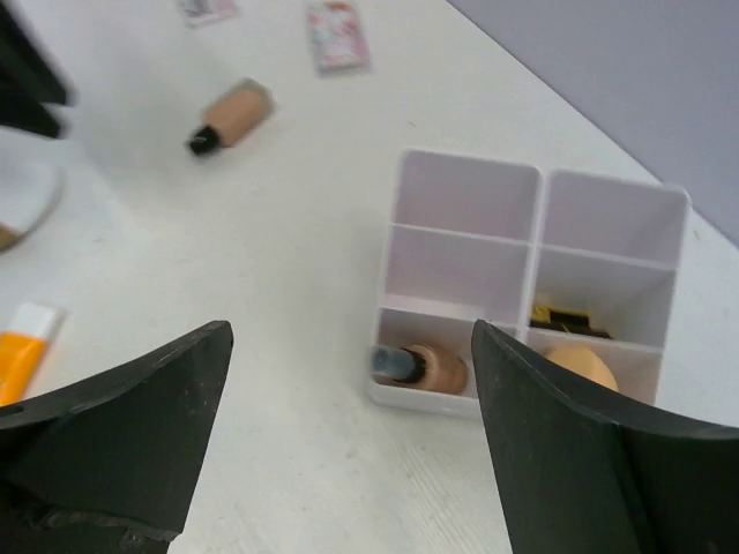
If the orange tube at <23, 350>'s image x-coordinate (increasing rightward) were mistakenly reported using the beige tube at <232, 115>'s, would the value be too large or too small?
too large

If a push sent the orange tube at <23, 350> sliding toward the beige dark-capped bottle at <430, 367>, which direction would it head from the camera's viewpoint, right or left?
right

If the arm is centered on the beige tube at <232, 115> and needs to be centered on the beige dark-capped bottle at <430, 367>, does it move left or right in the camera view?
right

